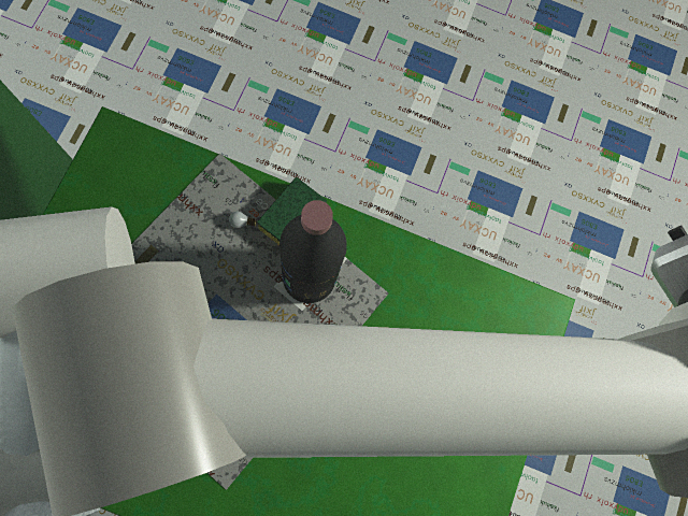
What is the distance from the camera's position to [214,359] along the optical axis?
0.27 m

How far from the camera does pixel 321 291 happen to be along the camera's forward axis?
0.80 m

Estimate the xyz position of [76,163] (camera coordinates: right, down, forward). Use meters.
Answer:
(-0.383, -0.135, 0.897)

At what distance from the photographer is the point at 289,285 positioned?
2.627ft

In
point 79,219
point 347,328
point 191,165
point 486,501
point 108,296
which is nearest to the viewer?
point 108,296

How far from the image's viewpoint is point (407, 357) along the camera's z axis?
0.974 feet

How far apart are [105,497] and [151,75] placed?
5.414 feet

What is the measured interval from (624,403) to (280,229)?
1.973 ft

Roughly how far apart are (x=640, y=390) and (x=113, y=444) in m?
0.26

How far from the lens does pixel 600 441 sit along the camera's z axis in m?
0.32

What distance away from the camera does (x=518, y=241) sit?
5.549 feet

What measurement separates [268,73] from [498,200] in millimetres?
728

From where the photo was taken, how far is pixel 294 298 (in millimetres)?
873

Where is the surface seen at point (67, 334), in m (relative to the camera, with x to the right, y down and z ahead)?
(-0.111, 0.031, 0.250)

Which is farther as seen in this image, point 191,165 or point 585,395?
point 191,165

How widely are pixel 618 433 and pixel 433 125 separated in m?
1.50

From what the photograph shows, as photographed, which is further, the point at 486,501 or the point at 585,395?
the point at 486,501

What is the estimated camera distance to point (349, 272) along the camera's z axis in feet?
2.92

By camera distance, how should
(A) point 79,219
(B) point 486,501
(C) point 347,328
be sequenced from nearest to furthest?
(C) point 347,328 < (A) point 79,219 < (B) point 486,501

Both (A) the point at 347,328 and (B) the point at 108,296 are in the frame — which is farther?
(A) the point at 347,328

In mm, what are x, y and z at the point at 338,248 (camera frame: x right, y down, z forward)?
(-6, -10, 682)

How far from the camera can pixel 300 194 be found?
0.88 m

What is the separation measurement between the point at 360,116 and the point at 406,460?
3.662 ft
